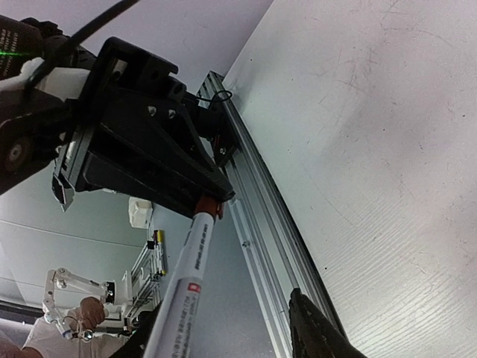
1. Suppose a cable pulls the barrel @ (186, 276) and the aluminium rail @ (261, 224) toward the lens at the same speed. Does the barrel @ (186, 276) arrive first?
Yes.
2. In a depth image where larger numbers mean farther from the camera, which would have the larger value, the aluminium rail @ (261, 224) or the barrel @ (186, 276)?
The aluminium rail.
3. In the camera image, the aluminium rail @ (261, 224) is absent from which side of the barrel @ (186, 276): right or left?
Left.
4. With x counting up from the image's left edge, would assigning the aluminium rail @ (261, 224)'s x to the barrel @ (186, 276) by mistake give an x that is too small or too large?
Too large.
